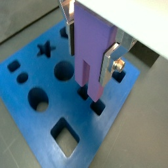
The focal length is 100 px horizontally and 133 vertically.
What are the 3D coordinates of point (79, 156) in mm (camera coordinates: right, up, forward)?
(-4, -81, 154)

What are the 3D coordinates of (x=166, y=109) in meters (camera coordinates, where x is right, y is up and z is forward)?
(0.209, -0.046, 0.250)

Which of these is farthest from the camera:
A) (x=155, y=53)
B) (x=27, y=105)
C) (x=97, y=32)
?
(x=155, y=53)

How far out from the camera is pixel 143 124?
0.231 metres

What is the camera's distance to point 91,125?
174 mm

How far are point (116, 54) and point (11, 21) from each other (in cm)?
35.0

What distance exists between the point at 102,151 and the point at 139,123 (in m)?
0.099

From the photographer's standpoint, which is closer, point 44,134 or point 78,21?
point 78,21

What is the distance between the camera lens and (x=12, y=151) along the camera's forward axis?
7.64 inches

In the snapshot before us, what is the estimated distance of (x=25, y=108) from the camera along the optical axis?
0.178 m

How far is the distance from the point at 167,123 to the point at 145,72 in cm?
11.3

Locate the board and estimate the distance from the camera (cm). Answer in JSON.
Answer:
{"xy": [39, 125], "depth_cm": 16.9}

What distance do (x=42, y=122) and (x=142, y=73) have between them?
27.8 centimetres

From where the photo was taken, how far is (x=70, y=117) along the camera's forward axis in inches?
6.97

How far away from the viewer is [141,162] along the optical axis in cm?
19.9

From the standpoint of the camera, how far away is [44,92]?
0.201 meters

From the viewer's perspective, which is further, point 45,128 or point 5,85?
point 5,85

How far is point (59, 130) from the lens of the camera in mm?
207
